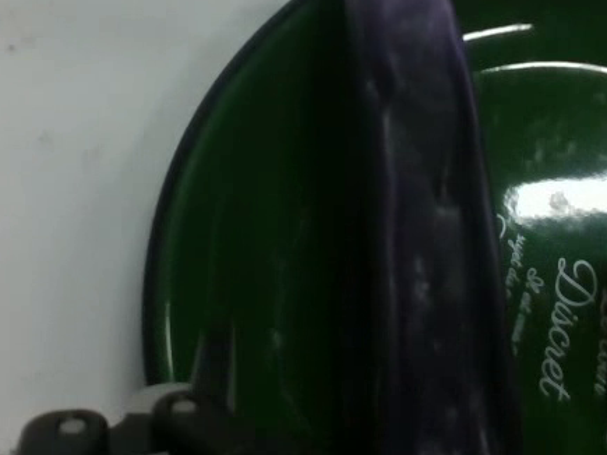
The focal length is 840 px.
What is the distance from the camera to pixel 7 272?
0.25 m

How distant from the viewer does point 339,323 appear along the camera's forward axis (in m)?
0.24

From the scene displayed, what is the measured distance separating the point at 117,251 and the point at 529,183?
0.12 m

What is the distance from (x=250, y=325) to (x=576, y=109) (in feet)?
0.38

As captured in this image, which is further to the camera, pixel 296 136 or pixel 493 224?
pixel 296 136

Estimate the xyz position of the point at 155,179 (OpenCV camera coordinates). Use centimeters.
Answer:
(-4.5, -1.5, 25.6)

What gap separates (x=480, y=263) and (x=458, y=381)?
29 mm

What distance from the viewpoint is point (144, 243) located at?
9.84 inches

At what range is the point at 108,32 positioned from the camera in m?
0.27

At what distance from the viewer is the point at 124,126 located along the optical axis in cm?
26.2

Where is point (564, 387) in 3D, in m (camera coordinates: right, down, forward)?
(0.070, 0.043, 0.232)

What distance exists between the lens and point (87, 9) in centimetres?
27.5

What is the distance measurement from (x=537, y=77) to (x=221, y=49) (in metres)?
0.10

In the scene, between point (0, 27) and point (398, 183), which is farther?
point (0, 27)

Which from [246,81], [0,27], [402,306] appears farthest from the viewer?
[0,27]

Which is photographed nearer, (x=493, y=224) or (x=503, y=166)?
(x=493, y=224)

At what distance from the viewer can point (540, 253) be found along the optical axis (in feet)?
0.80

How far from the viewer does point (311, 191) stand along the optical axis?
24.4 cm

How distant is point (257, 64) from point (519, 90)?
0.265ft

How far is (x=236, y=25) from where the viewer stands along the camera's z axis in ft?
0.89

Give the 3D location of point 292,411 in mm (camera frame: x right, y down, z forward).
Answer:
(-3, 49, 230)

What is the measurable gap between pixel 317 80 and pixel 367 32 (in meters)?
0.03

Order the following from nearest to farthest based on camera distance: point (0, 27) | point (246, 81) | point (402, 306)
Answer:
point (402, 306), point (246, 81), point (0, 27)
